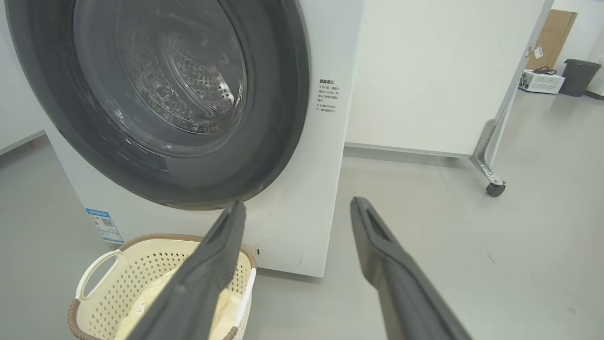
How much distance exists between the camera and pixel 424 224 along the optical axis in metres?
0.830

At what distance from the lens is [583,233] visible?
0.820 meters

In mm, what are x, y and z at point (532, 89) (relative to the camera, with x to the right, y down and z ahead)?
(2122, -737, 2433)

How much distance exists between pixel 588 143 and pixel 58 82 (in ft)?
7.405

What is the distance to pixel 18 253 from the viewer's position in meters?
0.650

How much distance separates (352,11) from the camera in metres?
0.328

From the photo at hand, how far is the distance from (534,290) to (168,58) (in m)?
0.956

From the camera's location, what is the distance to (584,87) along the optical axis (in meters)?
2.447

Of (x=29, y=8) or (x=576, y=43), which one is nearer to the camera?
(x=29, y=8)

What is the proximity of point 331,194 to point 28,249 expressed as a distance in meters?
0.810

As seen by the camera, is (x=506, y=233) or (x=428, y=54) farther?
(x=428, y=54)

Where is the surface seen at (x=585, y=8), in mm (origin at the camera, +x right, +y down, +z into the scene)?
(2684, -1529, 2404)

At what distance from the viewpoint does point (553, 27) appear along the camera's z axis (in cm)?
237.5

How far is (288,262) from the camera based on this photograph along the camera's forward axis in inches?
23.55

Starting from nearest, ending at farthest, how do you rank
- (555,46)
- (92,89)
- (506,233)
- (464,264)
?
(92,89)
(464,264)
(506,233)
(555,46)

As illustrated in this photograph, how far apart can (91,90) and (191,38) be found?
20.3cm

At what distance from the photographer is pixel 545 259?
0.725 m

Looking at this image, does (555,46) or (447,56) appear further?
(555,46)

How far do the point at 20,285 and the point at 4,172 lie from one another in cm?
66.7

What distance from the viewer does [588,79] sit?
7.928 feet

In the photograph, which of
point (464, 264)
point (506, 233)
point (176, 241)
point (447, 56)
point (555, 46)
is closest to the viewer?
point (176, 241)

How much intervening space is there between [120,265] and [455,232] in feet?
2.847

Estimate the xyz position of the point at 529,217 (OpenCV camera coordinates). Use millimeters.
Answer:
(759, 159, 882)
